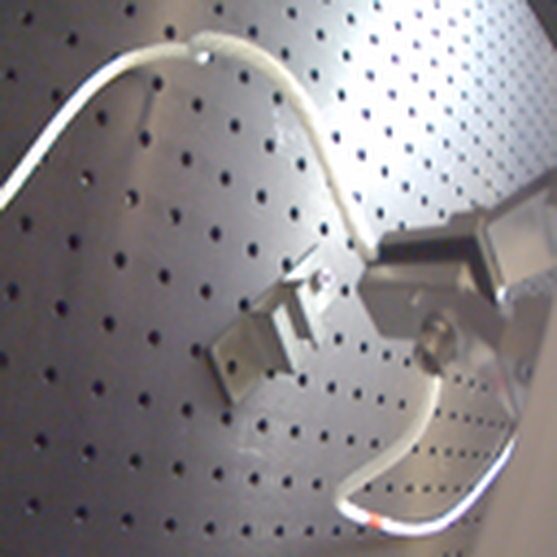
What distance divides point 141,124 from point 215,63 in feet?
0.174

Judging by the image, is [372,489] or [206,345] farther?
[372,489]

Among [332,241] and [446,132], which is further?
[446,132]

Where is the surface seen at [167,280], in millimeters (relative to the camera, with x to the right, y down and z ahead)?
(-61, 0, 239)

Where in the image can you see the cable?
(315, 132)

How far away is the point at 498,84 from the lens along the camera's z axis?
435 millimetres

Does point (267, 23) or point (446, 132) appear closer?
point (267, 23)

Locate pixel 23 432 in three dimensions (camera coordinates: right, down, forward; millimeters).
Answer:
(-122, 54, 189)

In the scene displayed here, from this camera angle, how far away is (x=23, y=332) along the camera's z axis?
0.190 meters

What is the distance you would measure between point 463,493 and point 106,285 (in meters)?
0.344

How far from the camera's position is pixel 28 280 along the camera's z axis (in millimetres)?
192

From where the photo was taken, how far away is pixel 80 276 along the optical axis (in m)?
0.207

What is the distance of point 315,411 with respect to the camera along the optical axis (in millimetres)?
289

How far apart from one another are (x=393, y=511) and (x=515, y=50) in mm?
411

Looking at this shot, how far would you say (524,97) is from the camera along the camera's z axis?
0.473 m

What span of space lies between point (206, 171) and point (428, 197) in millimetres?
195

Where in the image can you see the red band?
(376, 520)

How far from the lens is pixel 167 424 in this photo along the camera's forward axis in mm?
232

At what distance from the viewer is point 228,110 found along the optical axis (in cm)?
25.4
